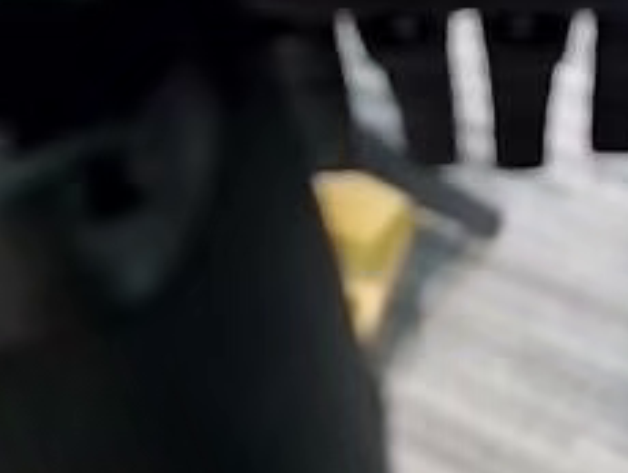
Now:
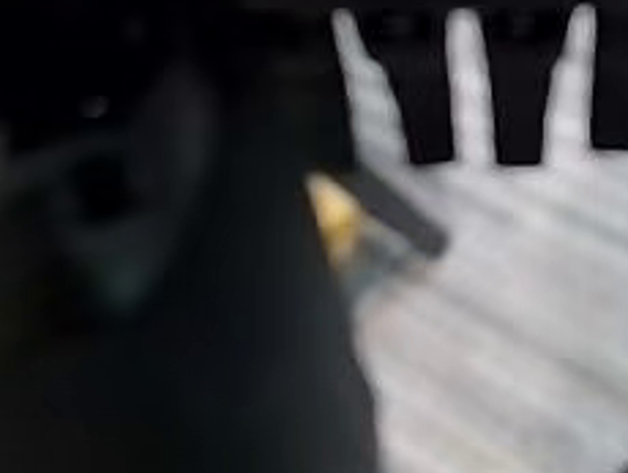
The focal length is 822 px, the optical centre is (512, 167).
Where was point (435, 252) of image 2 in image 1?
[490, 232]
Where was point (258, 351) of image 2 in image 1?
on the gripper
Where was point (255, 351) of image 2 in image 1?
on the gripper
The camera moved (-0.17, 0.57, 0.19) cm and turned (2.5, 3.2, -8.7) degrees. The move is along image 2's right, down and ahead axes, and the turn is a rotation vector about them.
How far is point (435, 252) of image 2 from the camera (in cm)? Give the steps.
In image 1: (490, 232)
Lens distortion: small
Without the rotation = (490, 232) rotated by (-2.5, -3.2, 8.7) degrees = (432, 261)
Disparity in y = 261 − 252 = 9 px, too small to triangulate
Estimated depth ≈ 61.9 cm
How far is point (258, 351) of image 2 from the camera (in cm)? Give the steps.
In image 1: it moves with the camera, so can't triangulate
Estimated depth ≈ 5.9 cm
